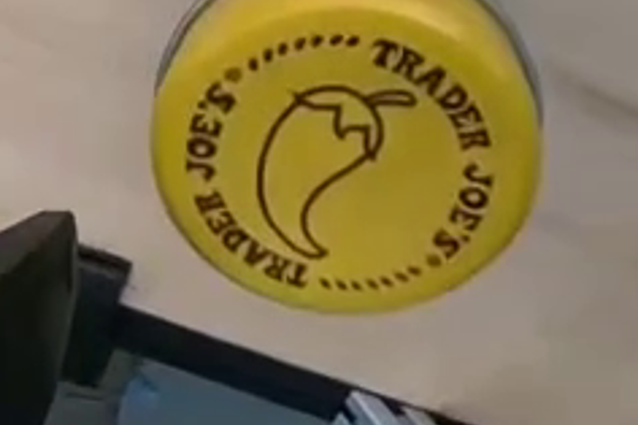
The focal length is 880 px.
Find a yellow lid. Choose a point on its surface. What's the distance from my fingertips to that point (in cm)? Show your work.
Where the fingertips would meet: at (366, 243), depth ≈ 10.9 cm
Yellow lid: at (347, 139), depth ≈ 10.7 cm
Ahead = object depth - fingertip depth = 10.7 - 10.9 = -0.2 cm
Right of the fingertips ≈ -0.2 cm
Down from the fingertips ≈ -1.3 cm
Straight-line distance = √(ahead² + right² + down²) = √((-0.2)² + (-0.2)² + (-1.3)²) = 1.3 cm
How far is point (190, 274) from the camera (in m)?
0.267
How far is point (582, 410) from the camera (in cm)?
27.4
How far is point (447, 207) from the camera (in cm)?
10.9
